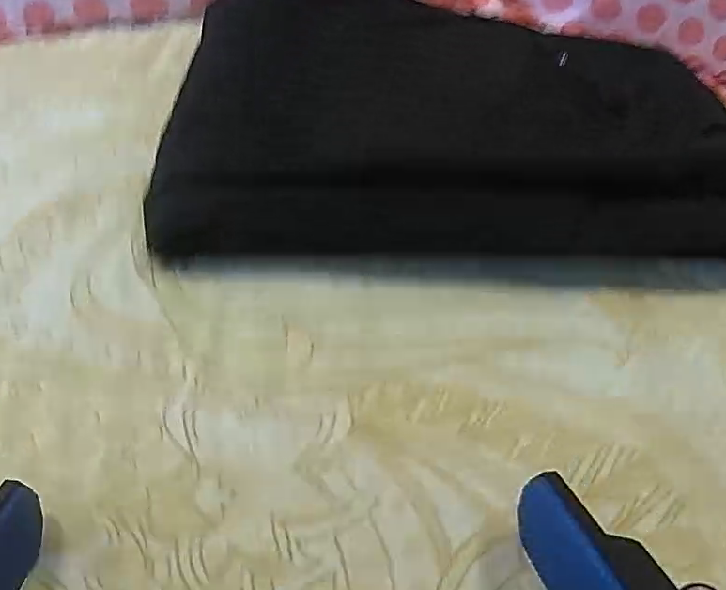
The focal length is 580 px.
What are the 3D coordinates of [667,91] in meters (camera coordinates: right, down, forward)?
(0.183, -0.119, 0.294)

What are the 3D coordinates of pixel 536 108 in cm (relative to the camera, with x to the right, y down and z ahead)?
(7.9, -8.3, 24.2)

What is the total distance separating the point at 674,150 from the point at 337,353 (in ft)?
0.487

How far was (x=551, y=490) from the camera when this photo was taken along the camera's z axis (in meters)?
0.103

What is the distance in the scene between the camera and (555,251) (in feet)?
0.604

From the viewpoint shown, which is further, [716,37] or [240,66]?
[716,37]

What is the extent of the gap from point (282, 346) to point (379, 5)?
24.2 centimetres

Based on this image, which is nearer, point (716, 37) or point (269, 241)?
point (269, 241)

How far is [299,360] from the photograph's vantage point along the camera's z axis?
0.151 m

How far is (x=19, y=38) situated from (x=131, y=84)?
0.573 feet

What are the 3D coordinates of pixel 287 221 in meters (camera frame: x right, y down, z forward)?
(-0.022, -0.022, 0.168)

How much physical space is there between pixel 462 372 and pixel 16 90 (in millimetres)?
285

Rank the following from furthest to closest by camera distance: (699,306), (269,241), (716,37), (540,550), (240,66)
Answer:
(716,37) > (240,66) > (699,306) > (269,241) > (540,550)

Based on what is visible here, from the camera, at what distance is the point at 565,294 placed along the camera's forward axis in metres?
0.187

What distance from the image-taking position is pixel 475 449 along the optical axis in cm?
13.7

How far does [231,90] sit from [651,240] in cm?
16.1

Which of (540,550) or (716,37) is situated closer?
(540,550)

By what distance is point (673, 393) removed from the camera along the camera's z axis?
15.9 centimetres

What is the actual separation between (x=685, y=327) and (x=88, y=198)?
221mm

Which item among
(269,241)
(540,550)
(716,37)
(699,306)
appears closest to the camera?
(540,550)

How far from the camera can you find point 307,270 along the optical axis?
178 mm

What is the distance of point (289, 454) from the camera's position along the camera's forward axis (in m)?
0.129

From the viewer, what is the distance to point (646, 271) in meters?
0.207
